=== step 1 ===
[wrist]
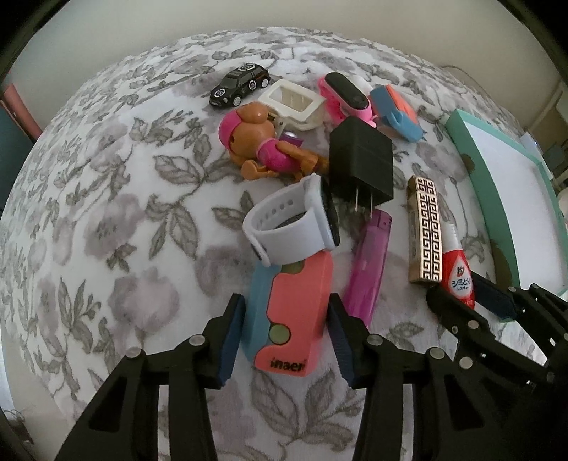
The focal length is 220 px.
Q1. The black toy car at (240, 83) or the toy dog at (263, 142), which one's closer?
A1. The toy dog

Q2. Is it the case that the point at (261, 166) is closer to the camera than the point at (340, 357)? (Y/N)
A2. N

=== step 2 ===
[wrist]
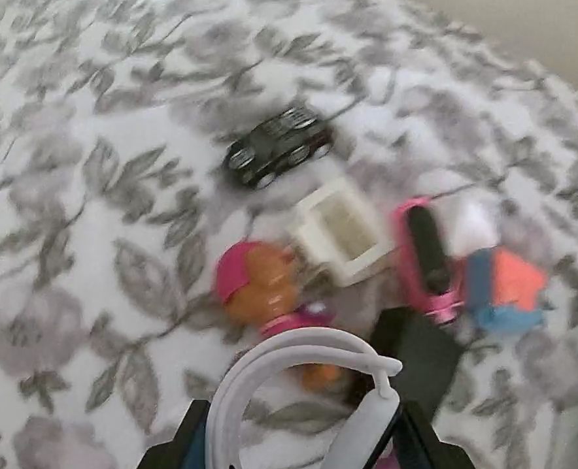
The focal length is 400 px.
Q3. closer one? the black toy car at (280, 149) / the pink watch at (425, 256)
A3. The pink watch

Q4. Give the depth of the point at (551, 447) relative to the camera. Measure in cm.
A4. 17.1 centimeters

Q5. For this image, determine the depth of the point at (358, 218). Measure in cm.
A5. 20.5 centimeters

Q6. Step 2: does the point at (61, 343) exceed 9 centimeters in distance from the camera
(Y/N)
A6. Y

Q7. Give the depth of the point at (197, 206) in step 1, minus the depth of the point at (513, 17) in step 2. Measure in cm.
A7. -22.0 centimeters

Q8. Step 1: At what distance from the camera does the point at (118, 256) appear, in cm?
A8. 13.3 centimeters

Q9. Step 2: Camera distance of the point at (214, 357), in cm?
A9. 19.2 centimeters

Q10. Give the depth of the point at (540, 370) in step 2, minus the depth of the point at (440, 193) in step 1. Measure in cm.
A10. 4.4 centimeters

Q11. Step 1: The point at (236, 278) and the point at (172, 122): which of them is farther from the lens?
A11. The point at (172, 122)

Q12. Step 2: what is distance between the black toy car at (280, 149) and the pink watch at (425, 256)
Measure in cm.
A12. 10.8 centimeters

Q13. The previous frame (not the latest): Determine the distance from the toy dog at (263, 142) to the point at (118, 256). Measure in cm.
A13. 13.7 centimeters

